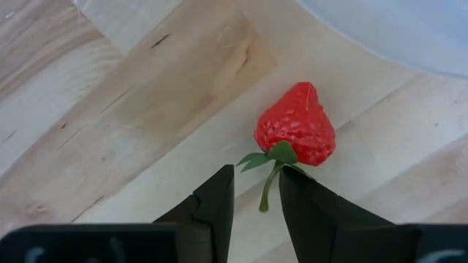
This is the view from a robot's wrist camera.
alignment offset from the gripper's centerline to the strawberry near column 295, row 131: right 1.2 centimeters; up 2.5 centimeters
